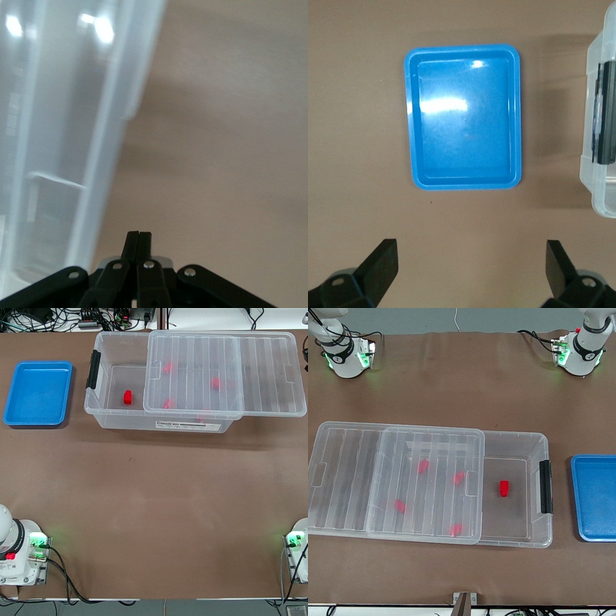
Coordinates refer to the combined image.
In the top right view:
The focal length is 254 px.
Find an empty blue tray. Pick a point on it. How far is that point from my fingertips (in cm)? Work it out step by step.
Where the fingertips would meet: at (471, 254), depth ≈ 16.4 cm
Empty blue tray: at (467, 185), depth ≈ 61.8 cm
Ahead = object depth - fingertip depth = 61.8 - 16.4 = 45.4 cm
Right of the fingertips ≈ -4.0 cm
Down from the fingertips ≈ 0.2 cm
Straight-line distance = sqrt(ahead^2 + right^2 + down^2) = sqrt(45.4^2 + (-4.0)^2 + 0.2^2) = 45.6 cm
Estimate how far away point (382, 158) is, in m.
0.64
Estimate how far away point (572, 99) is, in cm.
60.5
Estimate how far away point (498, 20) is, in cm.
58.1
